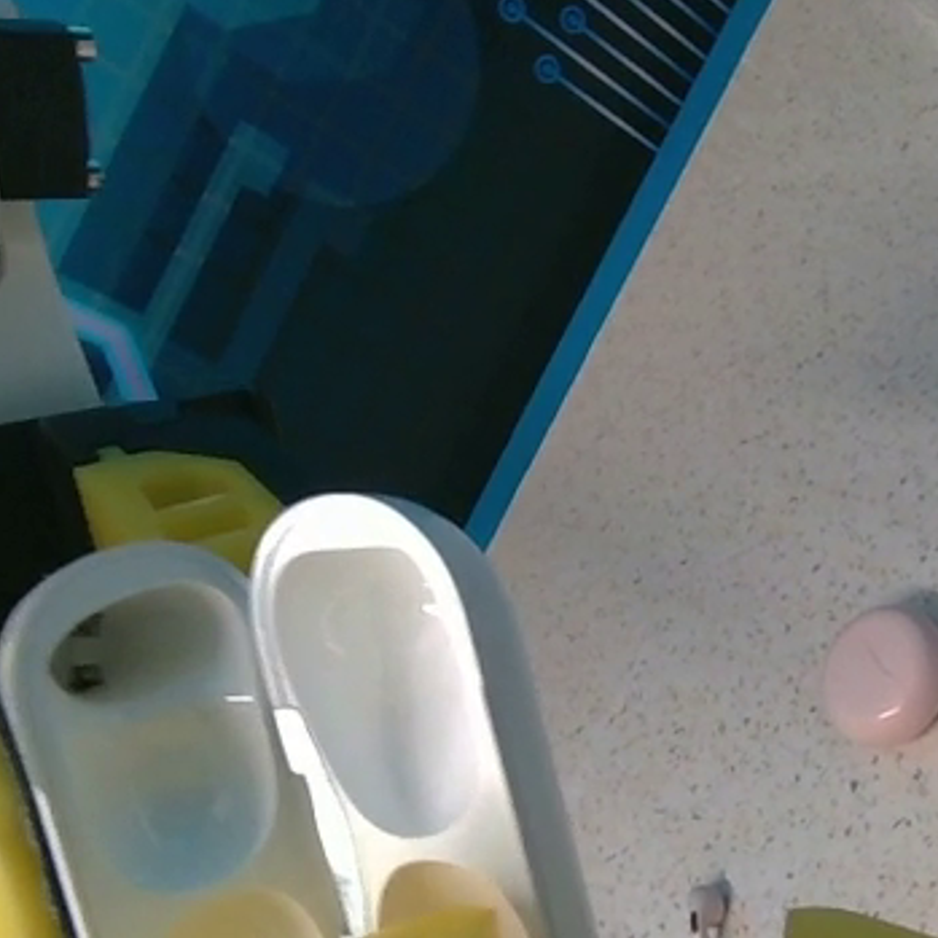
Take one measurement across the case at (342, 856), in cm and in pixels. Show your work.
Real size: about 4.2 cm
Endpoints: (72, 926), (559, 801)
Size in the image = sqrt((559 - 72)^2 + (926 - 801)^2) = 503 px
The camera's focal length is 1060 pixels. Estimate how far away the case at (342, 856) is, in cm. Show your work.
Depth = focal length * real size / size in the image = 1060 * 4.2 / 503 = 8.9 cm
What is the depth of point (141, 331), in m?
0.649
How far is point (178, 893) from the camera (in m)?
0.090
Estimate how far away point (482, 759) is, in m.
0.082
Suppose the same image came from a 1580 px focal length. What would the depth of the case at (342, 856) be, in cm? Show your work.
Depth = focal length * real size / size in the image = 1580 * 4.2 / 503 = 13.2 cm
